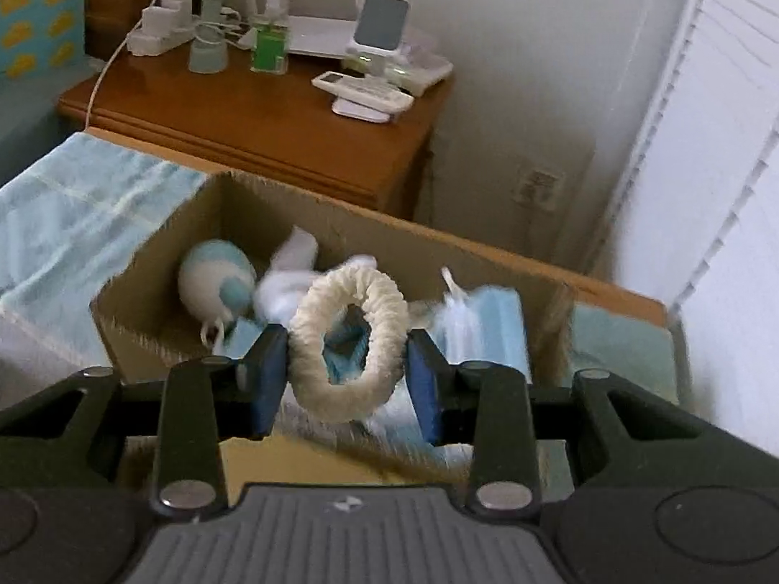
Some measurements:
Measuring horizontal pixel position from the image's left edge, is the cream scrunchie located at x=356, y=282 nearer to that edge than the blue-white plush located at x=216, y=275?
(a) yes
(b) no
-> (b)
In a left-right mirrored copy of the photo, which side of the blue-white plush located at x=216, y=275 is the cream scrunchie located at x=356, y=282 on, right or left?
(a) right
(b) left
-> (b)
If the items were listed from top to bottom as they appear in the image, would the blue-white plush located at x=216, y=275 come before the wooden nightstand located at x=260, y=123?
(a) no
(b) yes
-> (a)
